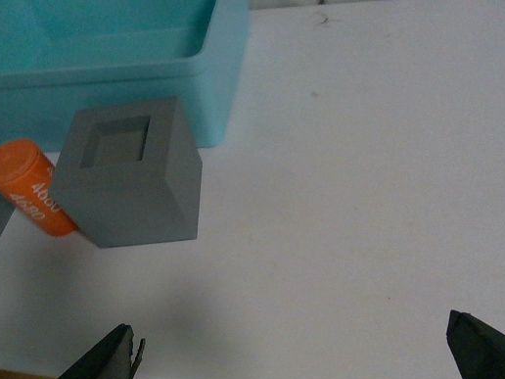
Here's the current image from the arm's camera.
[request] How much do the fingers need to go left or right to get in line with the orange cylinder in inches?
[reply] Left by 7.2 inches.
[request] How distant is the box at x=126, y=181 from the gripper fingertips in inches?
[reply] 8.1 inches.
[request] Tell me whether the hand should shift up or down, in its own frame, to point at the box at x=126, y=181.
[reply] Down.
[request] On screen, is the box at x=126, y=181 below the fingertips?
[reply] No.
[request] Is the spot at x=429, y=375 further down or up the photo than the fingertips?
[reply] Down.
